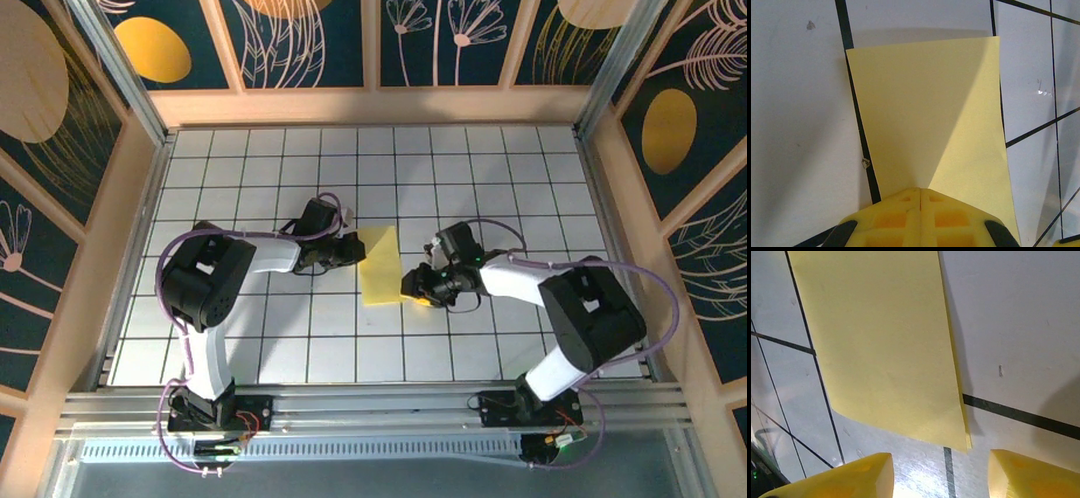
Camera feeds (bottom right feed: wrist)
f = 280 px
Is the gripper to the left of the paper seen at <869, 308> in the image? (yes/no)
No

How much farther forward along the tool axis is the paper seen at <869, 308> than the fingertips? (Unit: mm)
47 millimeters

